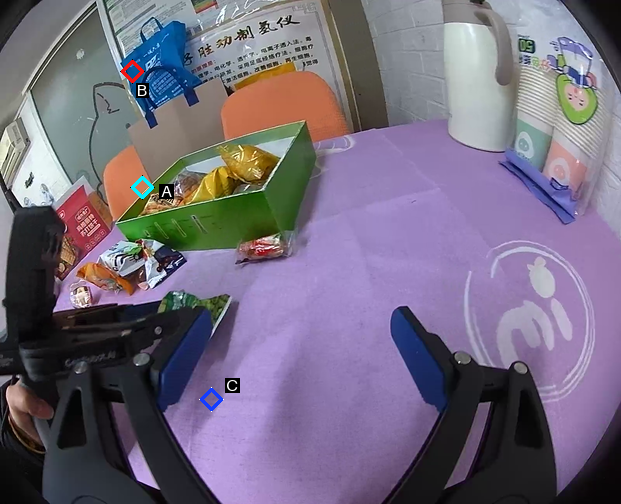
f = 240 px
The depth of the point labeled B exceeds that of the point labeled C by 46.1 cm.
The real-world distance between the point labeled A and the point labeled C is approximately 98.1 cm.
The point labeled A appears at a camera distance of 83.4 cm.
